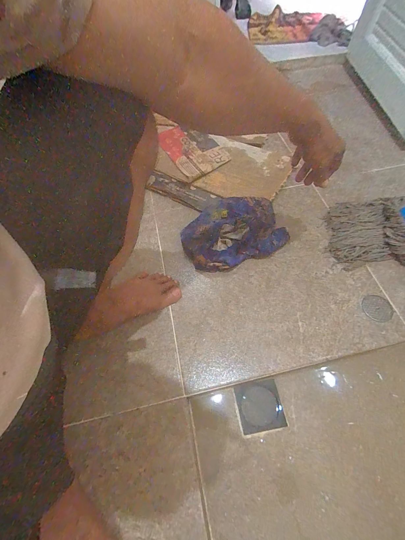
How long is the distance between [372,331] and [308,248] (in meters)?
0.246

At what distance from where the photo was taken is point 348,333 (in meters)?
0.541

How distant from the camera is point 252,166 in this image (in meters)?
0.809

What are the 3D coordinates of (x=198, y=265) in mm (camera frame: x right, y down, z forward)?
(-11, -12, 630)

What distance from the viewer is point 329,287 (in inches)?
23.41

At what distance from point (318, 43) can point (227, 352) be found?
72.69 inches

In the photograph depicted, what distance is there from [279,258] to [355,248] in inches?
7.69

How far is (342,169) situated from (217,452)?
0.935 m

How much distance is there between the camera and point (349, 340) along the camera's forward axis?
0.531 meters

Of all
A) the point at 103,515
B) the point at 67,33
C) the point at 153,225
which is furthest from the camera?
the point at 153,225

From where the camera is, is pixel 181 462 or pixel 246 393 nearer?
pixel 181 462

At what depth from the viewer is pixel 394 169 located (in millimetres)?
814

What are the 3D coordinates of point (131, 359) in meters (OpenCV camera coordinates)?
(-0.154, 0.195, 0.531)

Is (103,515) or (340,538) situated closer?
(103,515)

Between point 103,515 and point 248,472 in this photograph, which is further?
point 248,472

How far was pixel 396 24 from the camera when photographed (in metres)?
1.192

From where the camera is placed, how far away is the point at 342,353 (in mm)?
519

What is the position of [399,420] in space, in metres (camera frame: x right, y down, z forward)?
(0.429, 0.327, 0.530)

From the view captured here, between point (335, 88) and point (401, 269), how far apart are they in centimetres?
112.4

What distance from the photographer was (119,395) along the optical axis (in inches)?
19.62

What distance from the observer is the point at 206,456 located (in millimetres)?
514

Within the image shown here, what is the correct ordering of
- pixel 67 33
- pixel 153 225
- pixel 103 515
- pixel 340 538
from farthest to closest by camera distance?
pixel 153 225, pixel 340 538, pixel 103 515, pixel 67 33

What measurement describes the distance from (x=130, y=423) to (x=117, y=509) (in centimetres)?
12.2
